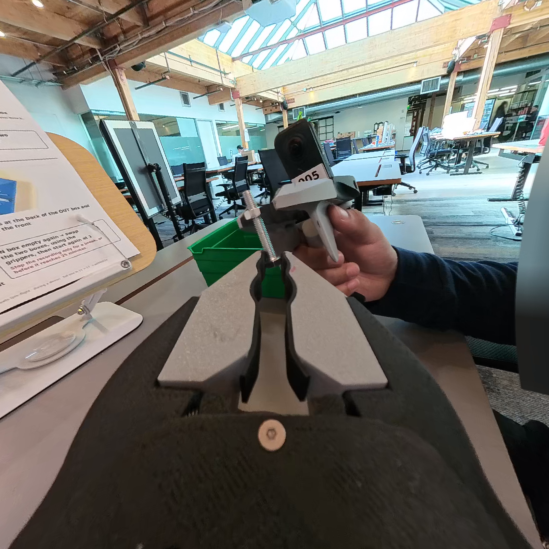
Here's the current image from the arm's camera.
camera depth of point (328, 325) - 8.2 centimeters.
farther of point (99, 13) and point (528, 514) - Point (99, 13).
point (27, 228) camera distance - 28.3 centimeters.
